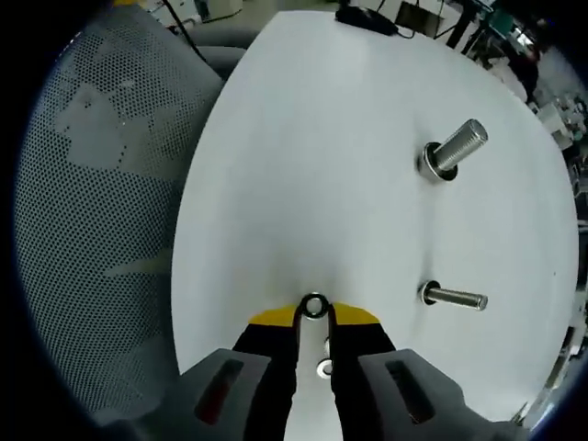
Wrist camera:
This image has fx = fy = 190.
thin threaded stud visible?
Yes.
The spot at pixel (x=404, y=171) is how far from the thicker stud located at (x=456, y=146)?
Around 5.0 centimetres.
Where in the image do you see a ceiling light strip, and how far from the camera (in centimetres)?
I don't see any ceiling light strip in this image.
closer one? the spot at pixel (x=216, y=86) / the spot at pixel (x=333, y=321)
The spot at pixel (x=333, y=321) is closer to the camera.
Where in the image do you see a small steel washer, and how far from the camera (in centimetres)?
(x=314, y=305), 12.1 centimetres
